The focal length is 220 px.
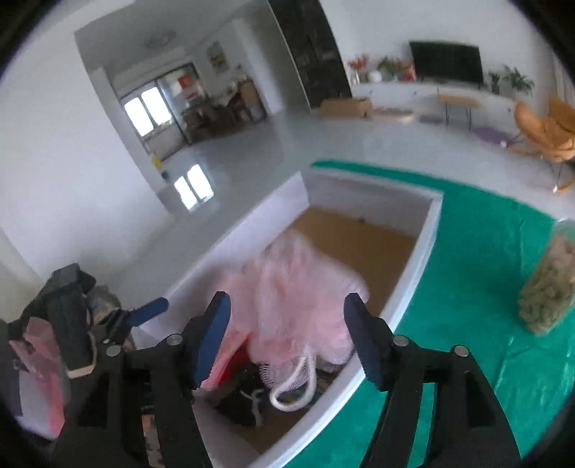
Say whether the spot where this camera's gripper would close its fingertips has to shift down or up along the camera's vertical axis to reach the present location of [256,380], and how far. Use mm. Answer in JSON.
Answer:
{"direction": "down", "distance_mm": 140}

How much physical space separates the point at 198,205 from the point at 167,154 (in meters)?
2.925

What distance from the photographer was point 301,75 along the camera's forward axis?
2762 millimetres

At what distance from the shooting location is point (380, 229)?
1.312 feet

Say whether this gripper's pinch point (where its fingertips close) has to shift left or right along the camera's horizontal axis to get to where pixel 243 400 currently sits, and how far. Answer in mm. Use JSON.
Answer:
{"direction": "left", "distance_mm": 53}

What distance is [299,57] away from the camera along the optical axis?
2.529 m

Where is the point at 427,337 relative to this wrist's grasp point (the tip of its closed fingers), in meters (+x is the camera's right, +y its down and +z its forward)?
(0.209, 0.109, 0.126)

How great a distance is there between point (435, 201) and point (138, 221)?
6.982 feet

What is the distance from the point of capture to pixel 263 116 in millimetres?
3758

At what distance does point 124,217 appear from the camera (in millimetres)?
1599

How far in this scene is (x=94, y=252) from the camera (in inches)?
56.27

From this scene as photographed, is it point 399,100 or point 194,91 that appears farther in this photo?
point 194,91

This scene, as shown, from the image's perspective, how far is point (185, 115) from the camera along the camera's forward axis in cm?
397.0

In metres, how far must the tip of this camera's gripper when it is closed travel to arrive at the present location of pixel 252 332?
0.149

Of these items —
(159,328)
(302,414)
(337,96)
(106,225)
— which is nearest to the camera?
(302,414)

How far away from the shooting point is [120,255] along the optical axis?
1.650 m

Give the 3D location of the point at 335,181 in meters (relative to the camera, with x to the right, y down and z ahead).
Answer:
(0.101, -0.113, 0.423)

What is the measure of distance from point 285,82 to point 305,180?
3.934 metres

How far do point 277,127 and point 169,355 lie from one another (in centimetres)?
350.6

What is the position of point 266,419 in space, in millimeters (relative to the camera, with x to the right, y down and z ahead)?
(-25, 250, 232)

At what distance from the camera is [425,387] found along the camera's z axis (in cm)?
20.5

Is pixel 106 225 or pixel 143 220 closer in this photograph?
pixel 106 225

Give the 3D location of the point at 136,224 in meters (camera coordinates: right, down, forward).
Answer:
(-1.355, -0.134, 1.714)

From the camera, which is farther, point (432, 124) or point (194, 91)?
point (194, 91)

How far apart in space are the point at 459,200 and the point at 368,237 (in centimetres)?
26.3

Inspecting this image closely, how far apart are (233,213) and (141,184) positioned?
917 millimetres

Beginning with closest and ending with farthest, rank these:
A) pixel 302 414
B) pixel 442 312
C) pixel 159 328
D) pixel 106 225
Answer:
pixel 302 414
pixel 442 312
pixel 159 328
pixel 106 225
